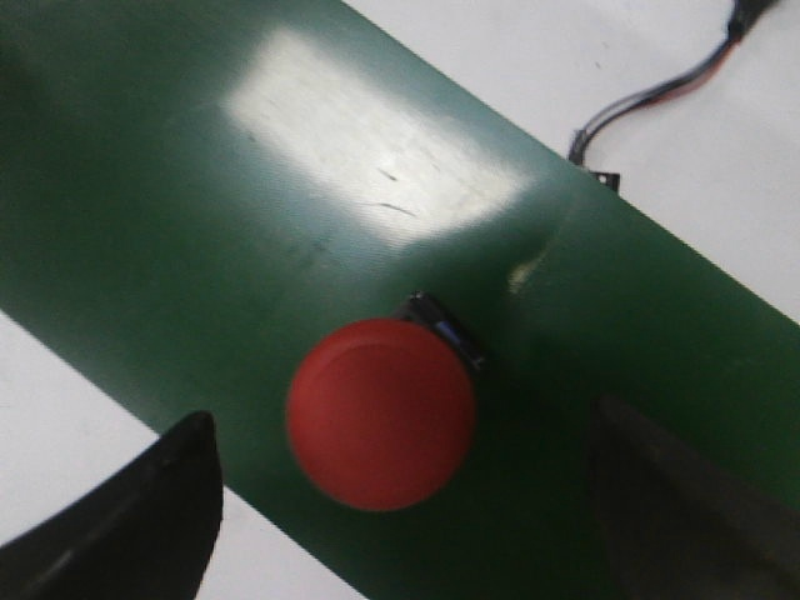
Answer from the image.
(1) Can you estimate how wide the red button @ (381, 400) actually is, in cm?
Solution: 3.9 cm
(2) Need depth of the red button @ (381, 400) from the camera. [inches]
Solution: 4.7 in
